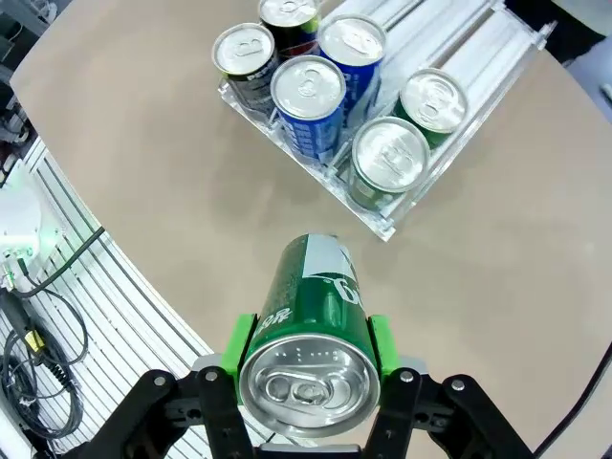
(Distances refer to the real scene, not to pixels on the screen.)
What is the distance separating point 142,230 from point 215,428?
35.0cm

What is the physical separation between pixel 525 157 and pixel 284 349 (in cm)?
38.8

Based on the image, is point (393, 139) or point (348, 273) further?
point (393, 139)

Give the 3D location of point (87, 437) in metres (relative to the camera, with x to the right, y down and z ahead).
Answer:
(-0.444, 0.406, 0.515)

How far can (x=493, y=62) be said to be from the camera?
34.8 cm

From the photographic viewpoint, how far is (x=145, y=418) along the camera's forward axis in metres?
0.085

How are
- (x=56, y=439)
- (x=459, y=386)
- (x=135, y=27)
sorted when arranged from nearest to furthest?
(x=459, y=386), (x=135, y=27), (x=56, y=439)

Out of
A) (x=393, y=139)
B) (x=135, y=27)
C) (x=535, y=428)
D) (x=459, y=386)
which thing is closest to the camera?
(x=459, y=386)

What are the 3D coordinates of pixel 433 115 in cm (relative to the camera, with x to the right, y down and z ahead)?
(9.0, -8.7, 22.1)

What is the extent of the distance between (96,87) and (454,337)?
1.871 feet

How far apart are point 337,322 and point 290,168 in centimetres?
27.7

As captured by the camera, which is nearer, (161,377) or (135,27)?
(161,377)

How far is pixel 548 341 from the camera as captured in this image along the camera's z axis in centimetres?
33.7

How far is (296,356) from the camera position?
0.348 ft

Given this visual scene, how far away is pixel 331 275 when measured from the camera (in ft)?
0.492

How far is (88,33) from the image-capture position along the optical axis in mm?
403

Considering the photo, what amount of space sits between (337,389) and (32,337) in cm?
67.0

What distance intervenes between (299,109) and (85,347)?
0.569 meters

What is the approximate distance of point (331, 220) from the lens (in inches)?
14.32

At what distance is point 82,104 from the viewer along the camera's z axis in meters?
0.396

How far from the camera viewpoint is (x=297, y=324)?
109mm

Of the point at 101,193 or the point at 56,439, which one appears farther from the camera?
the point at 56,439

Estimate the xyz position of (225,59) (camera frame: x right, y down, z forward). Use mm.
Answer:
(-66, -147, 252)
